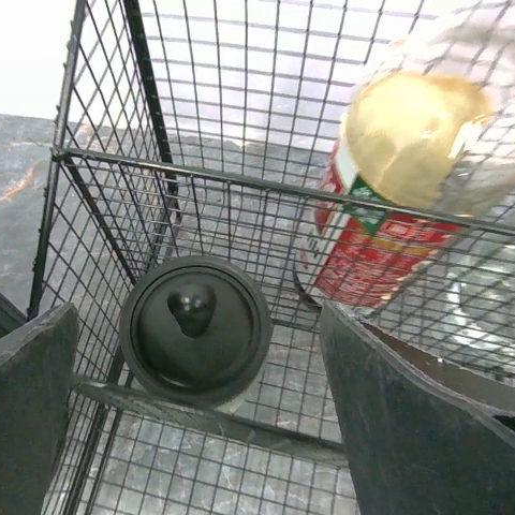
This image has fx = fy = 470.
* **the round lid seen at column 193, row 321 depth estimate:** 16.2 centimetres
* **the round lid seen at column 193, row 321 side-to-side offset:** Left by 0.2 centimetres
